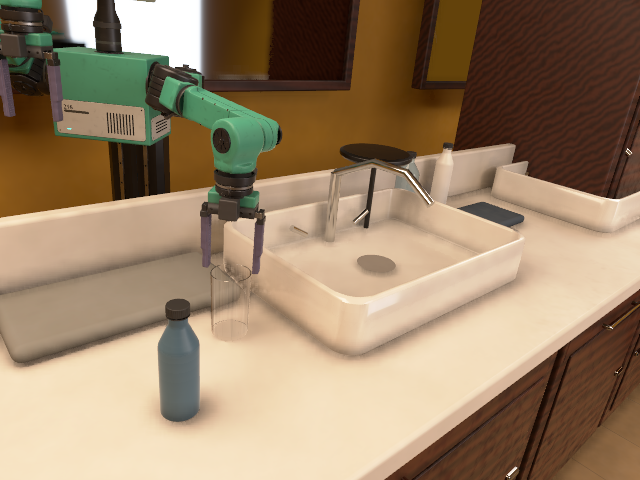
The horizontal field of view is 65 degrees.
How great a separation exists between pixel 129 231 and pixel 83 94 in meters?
0.388

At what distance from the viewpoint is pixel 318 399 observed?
0.834m

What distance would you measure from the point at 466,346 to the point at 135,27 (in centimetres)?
144.8

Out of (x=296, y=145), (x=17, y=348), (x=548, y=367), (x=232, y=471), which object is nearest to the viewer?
(x=232, y=471)

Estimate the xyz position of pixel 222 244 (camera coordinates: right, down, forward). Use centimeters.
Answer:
(-25.4, 1.2, 130.6)

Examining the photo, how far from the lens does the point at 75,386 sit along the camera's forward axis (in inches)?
31.93

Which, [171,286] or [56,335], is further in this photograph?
[171,286]

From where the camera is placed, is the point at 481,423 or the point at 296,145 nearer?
the point at 481,423

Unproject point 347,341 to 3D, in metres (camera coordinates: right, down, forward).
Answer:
(0.051, 0.190, 0.937)

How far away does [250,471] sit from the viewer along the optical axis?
2.262 feet

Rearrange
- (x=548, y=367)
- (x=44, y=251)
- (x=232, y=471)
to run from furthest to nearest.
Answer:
1. (x=548, y=367)
2. (x=44, y=251)
3. (x=232, y=471)

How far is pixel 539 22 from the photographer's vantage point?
199.1 centimetres

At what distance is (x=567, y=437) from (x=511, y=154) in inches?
44.82

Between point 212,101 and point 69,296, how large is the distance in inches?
18.86

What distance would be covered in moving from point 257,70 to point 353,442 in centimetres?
164.3

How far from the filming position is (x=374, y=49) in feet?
8.513

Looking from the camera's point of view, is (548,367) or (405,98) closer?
(548,367)

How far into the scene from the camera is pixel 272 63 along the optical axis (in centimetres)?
206.5

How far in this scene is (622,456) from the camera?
2.014 meters

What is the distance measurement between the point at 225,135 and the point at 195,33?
121.2 cm

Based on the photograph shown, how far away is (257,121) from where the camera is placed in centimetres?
82.5

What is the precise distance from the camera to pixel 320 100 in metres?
2.476

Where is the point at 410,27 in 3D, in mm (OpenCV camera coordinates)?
(489, -1149, 2712)
